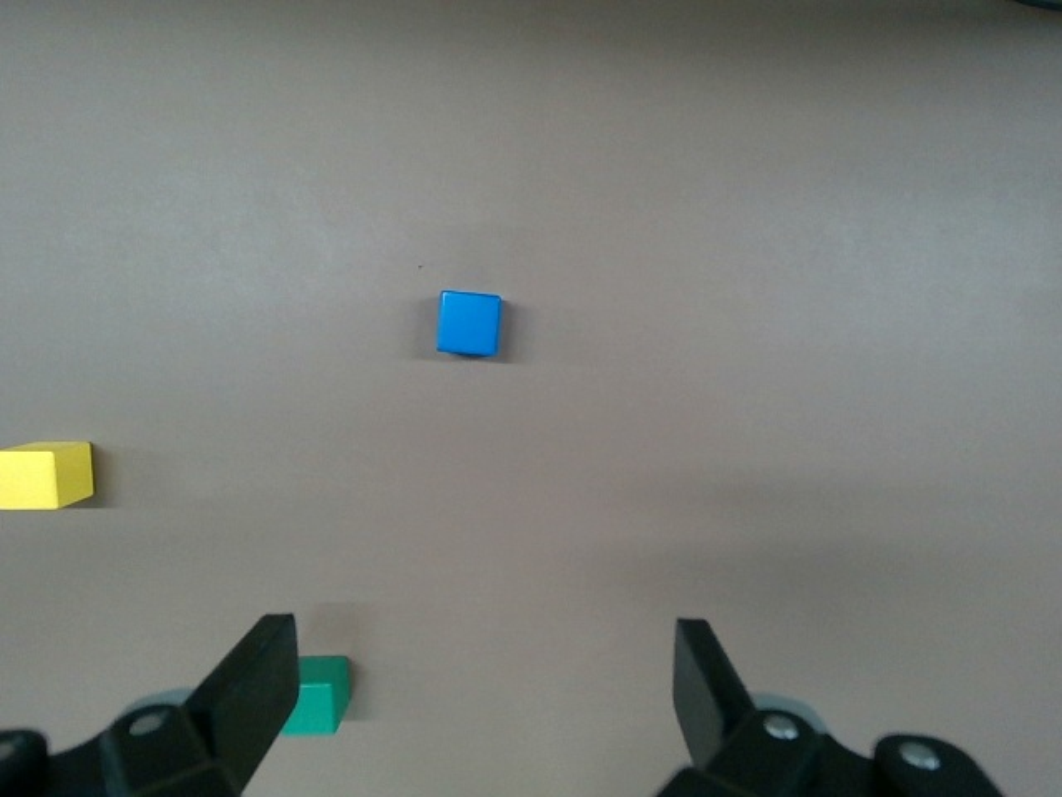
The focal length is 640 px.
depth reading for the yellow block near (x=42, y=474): 20.1 in.
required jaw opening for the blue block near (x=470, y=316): 2.0 in.
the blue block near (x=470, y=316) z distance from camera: 20.7 in.
